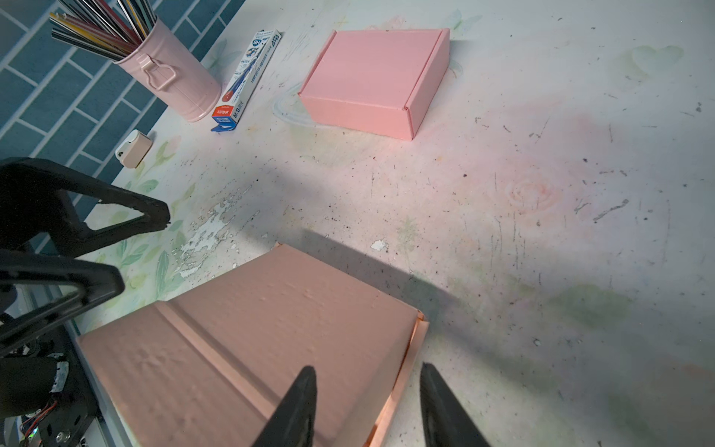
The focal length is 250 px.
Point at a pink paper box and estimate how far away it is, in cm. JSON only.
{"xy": [373, 79], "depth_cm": 27.7}
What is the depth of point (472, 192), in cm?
23.9
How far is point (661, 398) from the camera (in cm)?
15.4
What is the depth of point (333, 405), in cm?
12.0
